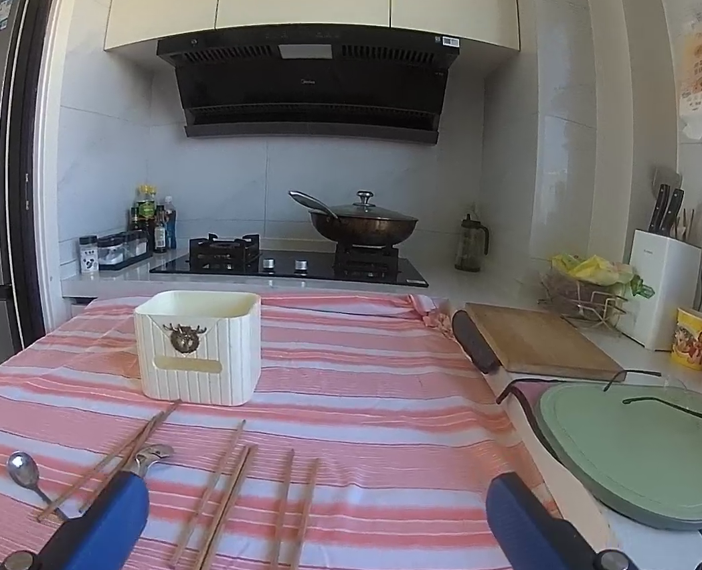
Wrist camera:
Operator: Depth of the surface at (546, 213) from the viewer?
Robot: 0.993m.
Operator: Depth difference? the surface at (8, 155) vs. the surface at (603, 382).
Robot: 0.282m.
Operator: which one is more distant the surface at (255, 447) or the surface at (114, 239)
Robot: The surface at (114, 239).
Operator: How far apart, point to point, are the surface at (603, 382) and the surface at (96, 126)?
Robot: 1.416m.
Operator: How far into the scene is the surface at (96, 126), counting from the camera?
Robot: 1.041m.
